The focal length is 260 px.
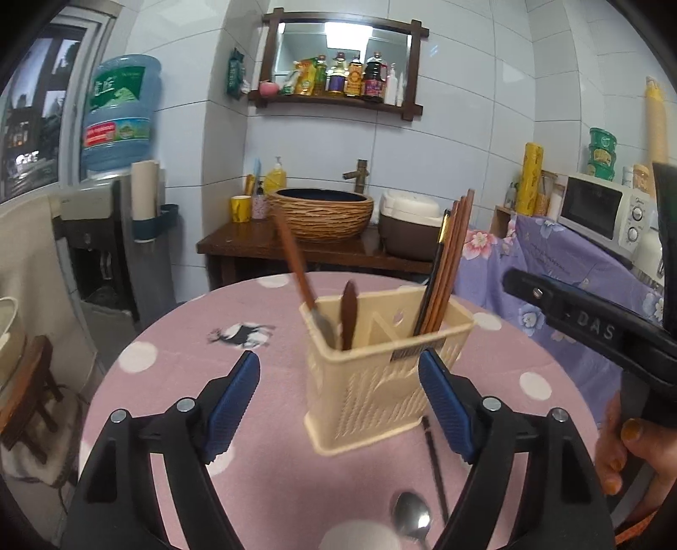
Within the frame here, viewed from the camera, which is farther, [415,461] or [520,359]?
[520,359]

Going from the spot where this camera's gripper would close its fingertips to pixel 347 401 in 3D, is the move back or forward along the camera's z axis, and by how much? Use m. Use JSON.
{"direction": "forward", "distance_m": 0.056}

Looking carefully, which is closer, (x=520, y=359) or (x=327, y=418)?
(x=327, y=418)

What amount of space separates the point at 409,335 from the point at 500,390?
208 millimetres

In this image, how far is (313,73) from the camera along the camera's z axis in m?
0.813

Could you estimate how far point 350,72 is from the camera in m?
0.816

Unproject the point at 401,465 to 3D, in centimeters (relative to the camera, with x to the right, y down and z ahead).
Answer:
(6.6, 19.3, 22.0)

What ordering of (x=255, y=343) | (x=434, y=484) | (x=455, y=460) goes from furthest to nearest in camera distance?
(x=255, y=343) → (x=455, y=460) → (x=434, y=484)

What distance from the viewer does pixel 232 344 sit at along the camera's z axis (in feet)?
1.204

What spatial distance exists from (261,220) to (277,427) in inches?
36.55

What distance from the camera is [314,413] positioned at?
22.8cm

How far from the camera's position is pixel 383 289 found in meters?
0.583

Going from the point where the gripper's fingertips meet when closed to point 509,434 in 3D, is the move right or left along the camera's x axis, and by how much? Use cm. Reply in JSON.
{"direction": "right", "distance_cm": 5.2}

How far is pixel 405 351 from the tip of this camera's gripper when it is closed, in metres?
0.069

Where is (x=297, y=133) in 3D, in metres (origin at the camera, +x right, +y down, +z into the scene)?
(-0.186, -0.669, 1.011)

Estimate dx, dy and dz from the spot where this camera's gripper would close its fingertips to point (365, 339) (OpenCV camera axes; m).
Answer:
(0.026, 0.019, 0.115)

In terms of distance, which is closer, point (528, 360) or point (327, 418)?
point (327, 418)

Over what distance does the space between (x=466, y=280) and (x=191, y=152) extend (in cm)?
99.3

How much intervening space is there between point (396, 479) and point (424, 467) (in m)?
0.036

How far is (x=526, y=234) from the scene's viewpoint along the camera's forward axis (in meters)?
0.900

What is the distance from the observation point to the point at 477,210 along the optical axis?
116.7 centimetres

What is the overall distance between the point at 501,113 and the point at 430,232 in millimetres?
938

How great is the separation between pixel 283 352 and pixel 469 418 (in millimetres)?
331

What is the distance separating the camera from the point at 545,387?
0.314 m

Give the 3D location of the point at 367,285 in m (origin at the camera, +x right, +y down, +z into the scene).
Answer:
(0.065, 0.005, 0.593)

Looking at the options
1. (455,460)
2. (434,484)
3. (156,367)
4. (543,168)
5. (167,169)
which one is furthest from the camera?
(543,168)

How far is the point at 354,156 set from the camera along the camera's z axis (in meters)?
1.065
